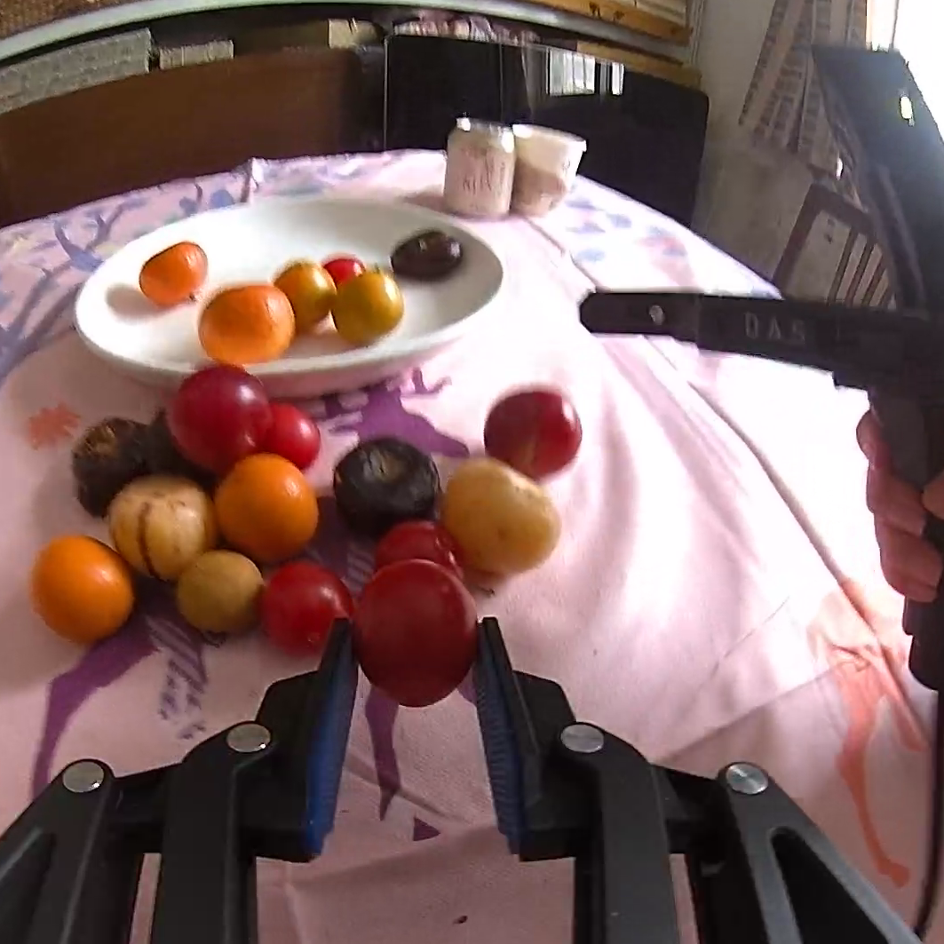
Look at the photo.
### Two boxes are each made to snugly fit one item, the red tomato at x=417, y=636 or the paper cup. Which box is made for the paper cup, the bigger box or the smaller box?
The bigger box.

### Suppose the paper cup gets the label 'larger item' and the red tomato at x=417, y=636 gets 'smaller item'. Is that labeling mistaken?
No.

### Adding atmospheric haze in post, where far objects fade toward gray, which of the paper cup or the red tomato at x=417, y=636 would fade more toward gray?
The paper cup.

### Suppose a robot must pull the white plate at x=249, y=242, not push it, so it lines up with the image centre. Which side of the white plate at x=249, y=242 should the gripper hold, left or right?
Right.

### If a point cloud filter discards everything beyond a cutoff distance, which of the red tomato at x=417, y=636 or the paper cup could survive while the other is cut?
The red tomato.

